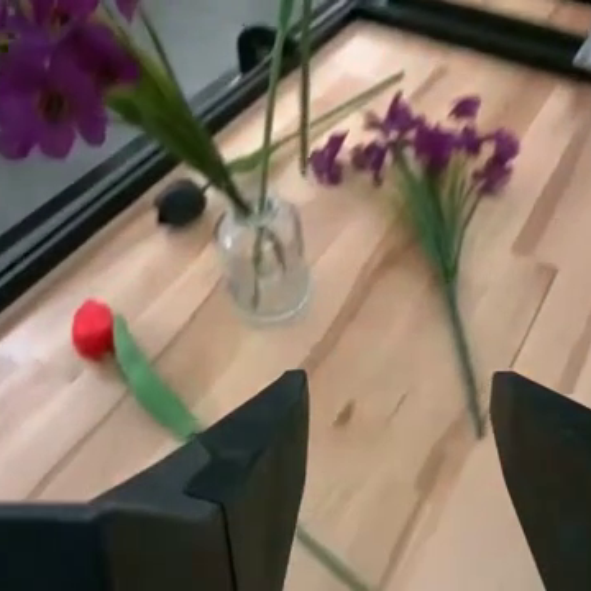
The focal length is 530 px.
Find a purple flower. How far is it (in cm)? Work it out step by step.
Location: (45, 104)
Edge pixels: (43, 54), (47, 155)
Size in the image = sqrt((47 - 43)**2 + (155 - 54)**2) = 101 px
True size ~ 3.4 cm
Distance from the camera = focal length * true size / size in the image = 530 * 3.4 / 101 = 17.8 cm
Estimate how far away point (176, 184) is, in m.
0.452
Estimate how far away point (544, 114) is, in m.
0.564
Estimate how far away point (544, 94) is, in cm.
58.4
